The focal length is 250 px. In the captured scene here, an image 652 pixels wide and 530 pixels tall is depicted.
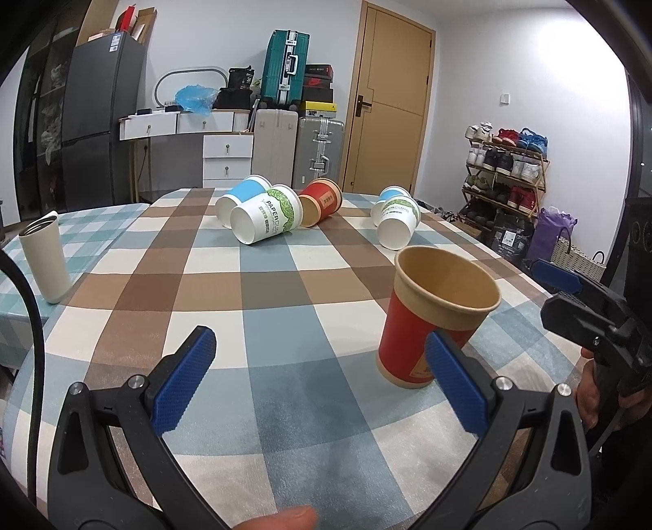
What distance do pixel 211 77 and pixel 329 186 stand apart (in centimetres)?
188.2

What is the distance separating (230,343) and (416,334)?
0.133m

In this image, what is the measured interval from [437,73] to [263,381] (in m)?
3.131

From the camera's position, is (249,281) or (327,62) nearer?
(249,281)

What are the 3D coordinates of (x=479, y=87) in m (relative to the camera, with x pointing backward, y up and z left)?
(-1.554, 1.545, -1.458)

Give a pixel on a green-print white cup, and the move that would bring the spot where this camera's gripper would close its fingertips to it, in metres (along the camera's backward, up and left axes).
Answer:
[267, 220], offset (-0.183, 0.080, 0.067)

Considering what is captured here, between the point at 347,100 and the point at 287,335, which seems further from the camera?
the point at 347,100

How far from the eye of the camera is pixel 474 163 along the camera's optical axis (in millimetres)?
1570

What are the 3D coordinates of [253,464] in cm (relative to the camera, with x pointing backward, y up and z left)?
(-9.6, -11.1, 3.5)

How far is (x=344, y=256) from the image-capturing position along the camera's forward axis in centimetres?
33.1

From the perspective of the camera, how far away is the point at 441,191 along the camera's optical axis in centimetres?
231.7

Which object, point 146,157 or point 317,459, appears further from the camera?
point 146,157

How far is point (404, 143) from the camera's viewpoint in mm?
2372

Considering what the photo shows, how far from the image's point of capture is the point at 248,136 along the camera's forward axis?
150.3cm

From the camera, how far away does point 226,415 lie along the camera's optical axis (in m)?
0.121

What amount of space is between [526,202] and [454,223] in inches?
24.98

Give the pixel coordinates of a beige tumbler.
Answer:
[42, 259]

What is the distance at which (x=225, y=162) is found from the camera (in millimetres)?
1539

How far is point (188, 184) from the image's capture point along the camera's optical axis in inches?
72.43

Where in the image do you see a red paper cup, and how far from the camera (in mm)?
(431, 321), 120 mm
